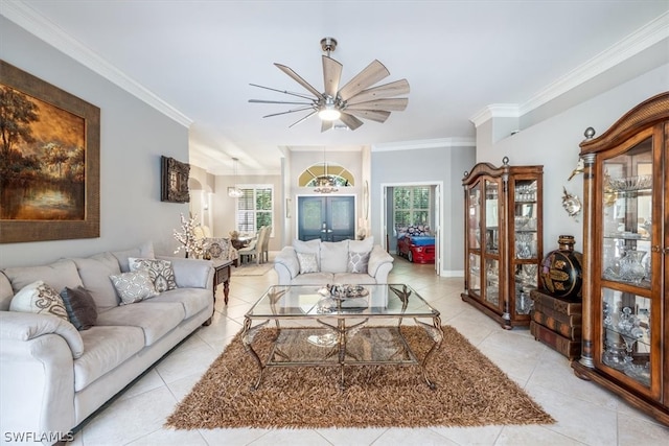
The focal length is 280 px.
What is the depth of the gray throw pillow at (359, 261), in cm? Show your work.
Endpoints: (348, 262), (368, 262)
Actual size ≈ 29.9 cm
Size in pixels = 368 - 348 = 20 px
Distance = focal length * actual size / size in pixels = 280 * 29.9 / 20 = 418.6 cm
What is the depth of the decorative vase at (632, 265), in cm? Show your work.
Endpoints: (634, 250), (634, 283)
Actual size ≈ 24.2 cm
Size in pixels = 283 - 250 = 33 px
Distance = focal length * actual size / size in pixels = 280 * 24.2 / 33 = 205.3 cm
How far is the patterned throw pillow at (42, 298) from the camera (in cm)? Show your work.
Endpoints: (9, 306), (68, 316)
Actual size ≈ 38.0 cm
Size in pixels = sqrt((68 - 9)^2 + (316 - 306)^2) = 60 px
Distance = focal length * actual size / size in pixels = 280 * 38.0 / 60 = 177.3 cm
